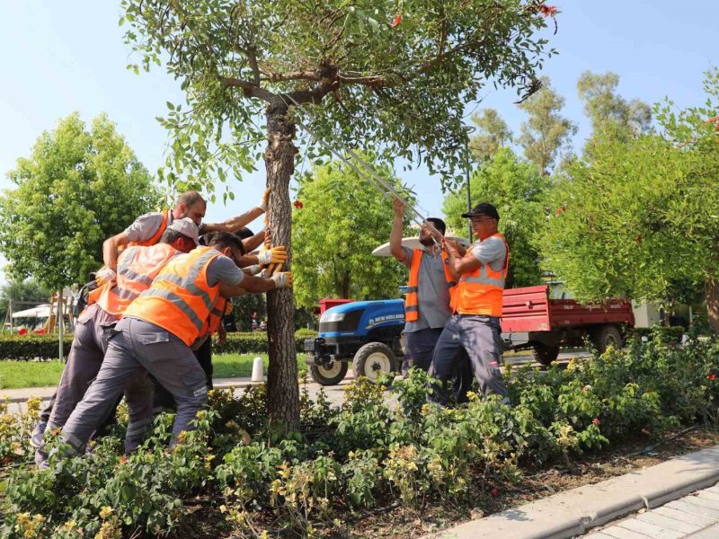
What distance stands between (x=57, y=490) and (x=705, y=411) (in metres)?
5.52

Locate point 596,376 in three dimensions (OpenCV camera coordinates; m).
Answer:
(2.22, 1.01, 5.76)

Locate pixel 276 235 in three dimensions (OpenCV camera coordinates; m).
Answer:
(-0.63, -0.26, 4.63)

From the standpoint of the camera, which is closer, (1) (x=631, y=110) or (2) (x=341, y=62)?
(2) (x=341, y=62)

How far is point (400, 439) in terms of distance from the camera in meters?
3.87

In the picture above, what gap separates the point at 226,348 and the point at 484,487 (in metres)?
17.5

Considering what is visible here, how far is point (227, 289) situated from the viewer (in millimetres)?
4137

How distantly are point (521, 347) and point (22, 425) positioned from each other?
12454 millimetres

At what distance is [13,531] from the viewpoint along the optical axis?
8.85 ft

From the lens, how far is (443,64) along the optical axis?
530 centimetres

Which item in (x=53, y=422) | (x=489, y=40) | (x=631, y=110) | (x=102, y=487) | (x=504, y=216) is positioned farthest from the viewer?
(x=631, y=110)

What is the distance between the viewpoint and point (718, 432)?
5680 millimetres

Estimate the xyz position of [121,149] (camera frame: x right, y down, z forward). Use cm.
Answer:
(-873, -440, 2220)

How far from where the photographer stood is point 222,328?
212 inches

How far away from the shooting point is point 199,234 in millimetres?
5403

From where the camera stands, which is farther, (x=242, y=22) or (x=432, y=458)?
(x=242, y=22)

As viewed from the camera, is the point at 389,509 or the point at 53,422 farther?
the point at 53,422

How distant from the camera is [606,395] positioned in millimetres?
5125

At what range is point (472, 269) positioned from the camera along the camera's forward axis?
505 centimetres

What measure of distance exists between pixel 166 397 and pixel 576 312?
1223 cm

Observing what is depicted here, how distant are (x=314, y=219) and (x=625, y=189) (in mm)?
20898

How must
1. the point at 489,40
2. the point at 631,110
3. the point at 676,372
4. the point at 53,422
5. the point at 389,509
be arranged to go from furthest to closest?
the point at 631,110
the point at 676,372
the point at 489,40
the point at 53,422
the point at 389,509

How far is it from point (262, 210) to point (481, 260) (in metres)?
1.93
